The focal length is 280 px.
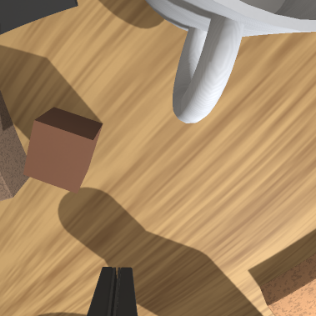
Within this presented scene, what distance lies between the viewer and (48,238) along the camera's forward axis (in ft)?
0.579

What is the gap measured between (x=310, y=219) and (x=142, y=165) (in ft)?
0.419

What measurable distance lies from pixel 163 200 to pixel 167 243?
34 millimetres

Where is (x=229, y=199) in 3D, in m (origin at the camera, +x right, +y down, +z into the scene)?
(0.045, 0.026, 0.169)

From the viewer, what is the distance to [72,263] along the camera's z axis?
0.608 feet

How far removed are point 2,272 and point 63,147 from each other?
0.145 meters

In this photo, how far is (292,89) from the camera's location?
144 mm

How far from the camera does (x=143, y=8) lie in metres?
0.127

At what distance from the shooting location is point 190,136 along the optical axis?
153mm

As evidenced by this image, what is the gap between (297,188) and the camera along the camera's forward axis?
0.551 ft

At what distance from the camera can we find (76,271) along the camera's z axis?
0.188m

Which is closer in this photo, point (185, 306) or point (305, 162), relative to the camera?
point (305, 162)

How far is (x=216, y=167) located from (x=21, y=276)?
17.1 centimetres

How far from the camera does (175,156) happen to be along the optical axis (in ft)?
0.515

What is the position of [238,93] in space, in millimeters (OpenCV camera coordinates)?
(44, -35, 144)
